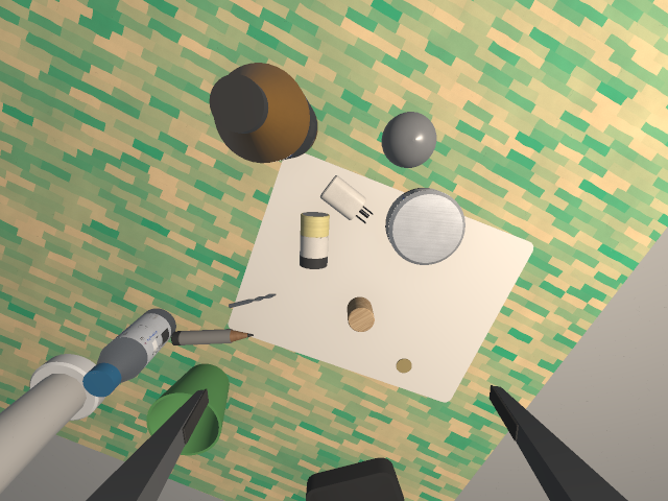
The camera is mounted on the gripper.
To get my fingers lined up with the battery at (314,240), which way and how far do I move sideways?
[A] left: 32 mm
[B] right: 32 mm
[A]
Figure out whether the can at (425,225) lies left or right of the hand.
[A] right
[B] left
[A]
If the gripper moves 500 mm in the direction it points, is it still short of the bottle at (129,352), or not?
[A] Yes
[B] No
[B]
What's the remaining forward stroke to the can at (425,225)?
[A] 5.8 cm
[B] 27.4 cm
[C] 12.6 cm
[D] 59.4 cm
[B]
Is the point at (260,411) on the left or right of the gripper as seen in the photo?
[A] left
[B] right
[A]
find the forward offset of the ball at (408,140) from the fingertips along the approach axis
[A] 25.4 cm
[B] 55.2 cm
[A]
